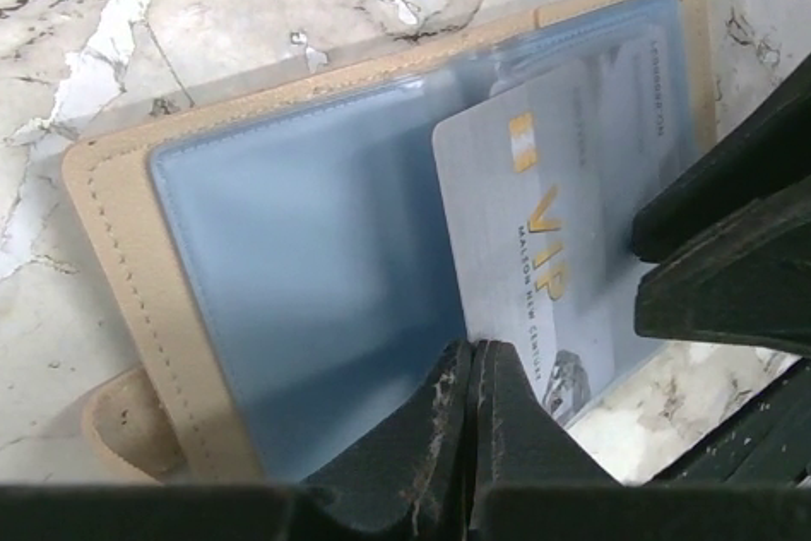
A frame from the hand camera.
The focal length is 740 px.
my fingertips and the silvery grey credit card at 567,151: how far apart?
1: 2 inches
2: 5 inches
1
